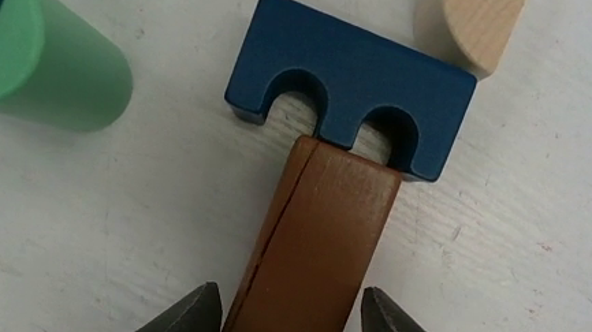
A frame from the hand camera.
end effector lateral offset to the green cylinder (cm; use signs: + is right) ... -4.7
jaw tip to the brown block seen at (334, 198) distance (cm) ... 3.3
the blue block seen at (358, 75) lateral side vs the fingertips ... right
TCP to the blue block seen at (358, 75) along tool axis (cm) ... 3.6
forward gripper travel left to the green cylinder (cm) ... 1.3
